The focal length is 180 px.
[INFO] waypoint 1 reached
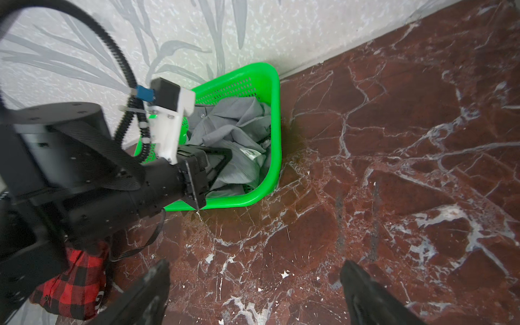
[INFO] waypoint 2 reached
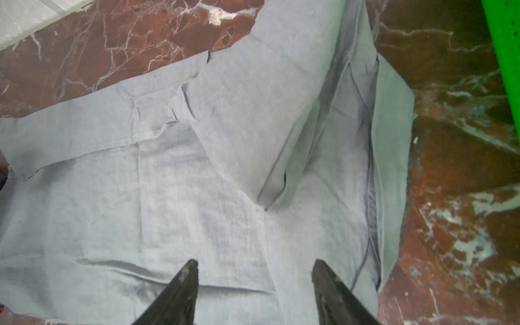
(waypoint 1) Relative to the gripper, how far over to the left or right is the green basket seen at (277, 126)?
Right by 1.6in.
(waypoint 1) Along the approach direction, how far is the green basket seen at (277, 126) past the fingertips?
Roughly 8.5in.
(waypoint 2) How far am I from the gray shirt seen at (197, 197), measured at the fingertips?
Roughly 6.0in.
